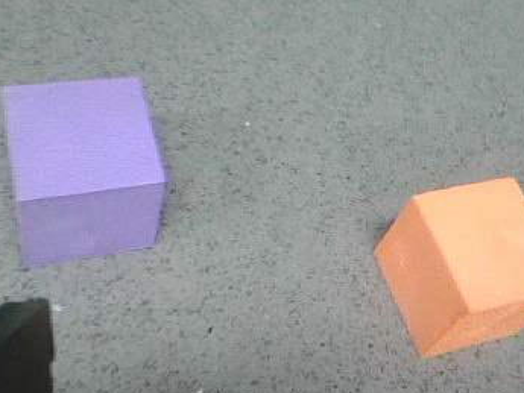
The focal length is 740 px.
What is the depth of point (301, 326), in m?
0.366
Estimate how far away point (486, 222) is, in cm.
35.4
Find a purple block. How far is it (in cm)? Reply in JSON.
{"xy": [85, 161], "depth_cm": 32.0}
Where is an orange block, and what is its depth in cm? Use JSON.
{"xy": [471, 266], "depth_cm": 33.7}
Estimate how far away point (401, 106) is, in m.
0.468
